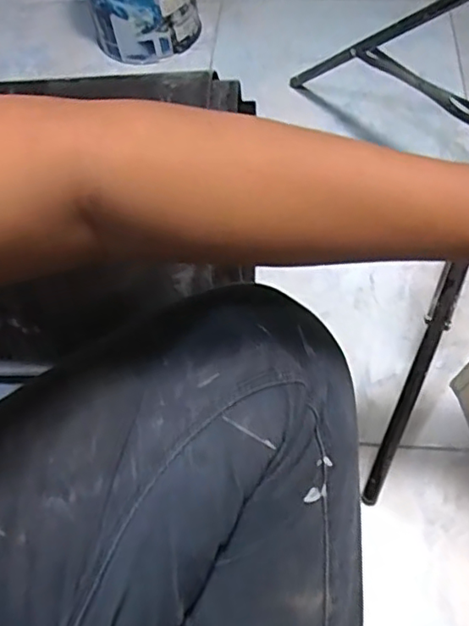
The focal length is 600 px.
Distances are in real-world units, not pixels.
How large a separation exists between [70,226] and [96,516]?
0.206 m

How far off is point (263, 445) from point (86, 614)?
151 mm

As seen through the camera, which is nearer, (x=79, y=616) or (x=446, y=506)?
(x=79, y=616)

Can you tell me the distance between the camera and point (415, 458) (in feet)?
2.047

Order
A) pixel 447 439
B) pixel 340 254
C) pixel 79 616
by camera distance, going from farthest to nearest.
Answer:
pixel 447 439
pixel 79 616
pixel 340 254

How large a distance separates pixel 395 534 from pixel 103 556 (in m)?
0.320

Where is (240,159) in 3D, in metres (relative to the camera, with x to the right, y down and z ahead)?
(0.003, -0.077, 0.297)

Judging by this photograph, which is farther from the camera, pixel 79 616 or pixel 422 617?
pixel 422 617

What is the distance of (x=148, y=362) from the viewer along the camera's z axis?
0.416 meters

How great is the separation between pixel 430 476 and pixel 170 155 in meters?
0.470

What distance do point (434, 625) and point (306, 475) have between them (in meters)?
0.266

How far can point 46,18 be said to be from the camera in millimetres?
1124

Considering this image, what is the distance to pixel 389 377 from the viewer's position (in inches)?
26.42

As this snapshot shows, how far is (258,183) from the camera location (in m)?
0.301

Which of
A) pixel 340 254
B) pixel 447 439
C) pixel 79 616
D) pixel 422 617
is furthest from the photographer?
pixel 447 439

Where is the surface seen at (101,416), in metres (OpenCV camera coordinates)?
(-0.090, 0.069, 0.410)

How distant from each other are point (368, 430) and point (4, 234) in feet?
1.567

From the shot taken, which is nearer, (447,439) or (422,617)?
(422,617)

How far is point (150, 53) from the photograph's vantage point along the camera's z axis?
965 mm

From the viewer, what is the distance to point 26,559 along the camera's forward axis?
394 millimetres

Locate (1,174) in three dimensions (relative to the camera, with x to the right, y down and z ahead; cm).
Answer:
(-9.6, -5.7, 24.3)

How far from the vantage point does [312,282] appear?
28.93 inches

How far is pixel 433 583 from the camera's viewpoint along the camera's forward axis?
0.573 metres
